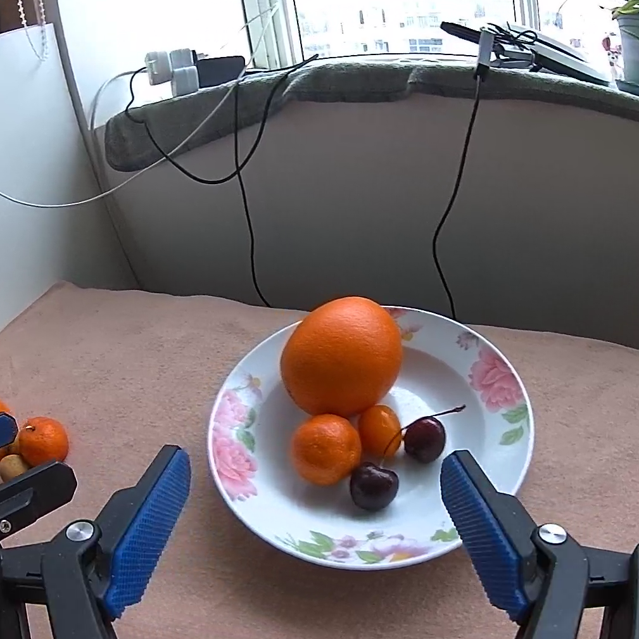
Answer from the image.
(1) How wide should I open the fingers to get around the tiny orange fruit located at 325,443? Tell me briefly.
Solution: Around 0.036 m, I'd say.
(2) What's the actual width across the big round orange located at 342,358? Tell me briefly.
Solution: Somewhere near 0.071 m.
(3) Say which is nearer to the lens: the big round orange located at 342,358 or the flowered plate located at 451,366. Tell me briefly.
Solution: The closer one is the big round orange.
